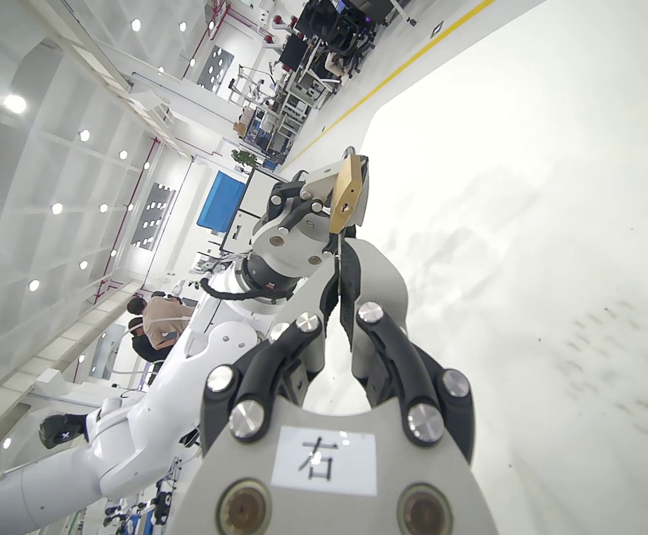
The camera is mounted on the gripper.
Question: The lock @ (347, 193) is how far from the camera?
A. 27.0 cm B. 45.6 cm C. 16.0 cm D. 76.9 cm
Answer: C. 16.0 cm

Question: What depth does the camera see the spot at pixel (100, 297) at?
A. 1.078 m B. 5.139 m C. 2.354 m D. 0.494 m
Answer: B. 5.139 m

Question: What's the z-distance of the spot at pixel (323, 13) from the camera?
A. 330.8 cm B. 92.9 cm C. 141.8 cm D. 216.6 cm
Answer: A. 330.8 cm

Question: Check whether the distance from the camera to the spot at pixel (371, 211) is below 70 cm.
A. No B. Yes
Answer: B. Yes

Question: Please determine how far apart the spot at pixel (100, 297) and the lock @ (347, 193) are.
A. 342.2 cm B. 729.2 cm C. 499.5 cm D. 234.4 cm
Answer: B. 729.2 cm

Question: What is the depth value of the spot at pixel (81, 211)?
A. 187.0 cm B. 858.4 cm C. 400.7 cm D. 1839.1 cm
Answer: C. 400.7 cm

